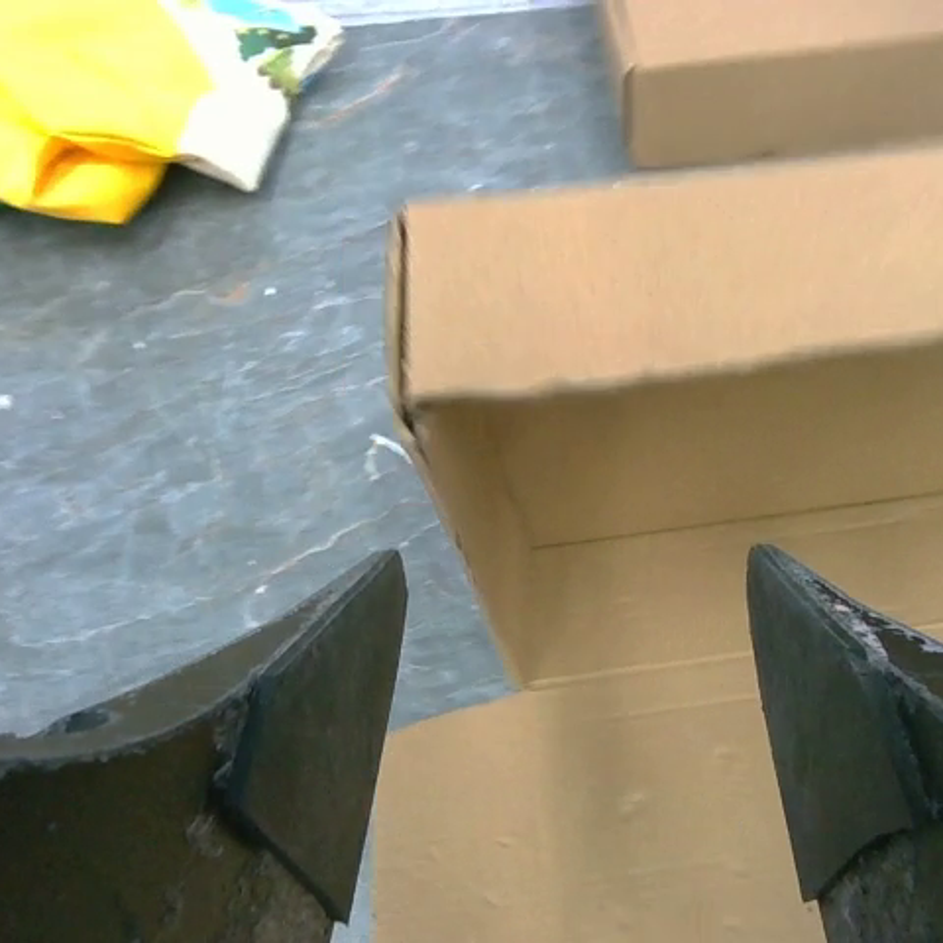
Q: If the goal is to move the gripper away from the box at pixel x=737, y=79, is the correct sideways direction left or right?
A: left
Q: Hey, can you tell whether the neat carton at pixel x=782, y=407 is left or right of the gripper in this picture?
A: right
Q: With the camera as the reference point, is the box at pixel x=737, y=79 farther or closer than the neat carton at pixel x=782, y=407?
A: farther
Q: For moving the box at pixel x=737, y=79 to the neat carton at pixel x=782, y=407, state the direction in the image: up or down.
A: down
